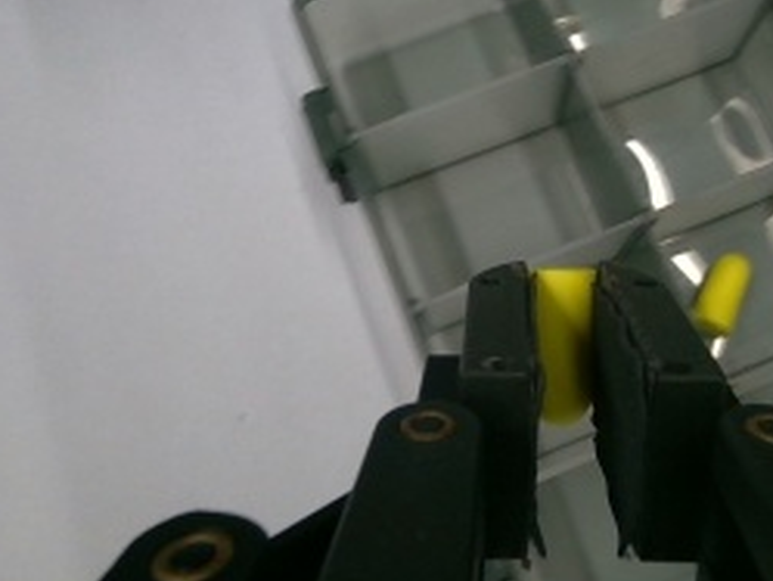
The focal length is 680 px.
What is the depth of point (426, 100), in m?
0.223
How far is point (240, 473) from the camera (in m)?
0.200
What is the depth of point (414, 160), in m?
0.202
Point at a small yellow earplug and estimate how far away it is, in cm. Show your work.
Location: (563, 284)
Opposite edges: (565, 268), (565, 424)
Size in pixels = 424 − 268 = 156 px
Actual size ≈ 2.1 cm
Distance = focal length × actual size ÷ size in pixels = 680 × 2.1 ÷ 156 = 9.2 cm
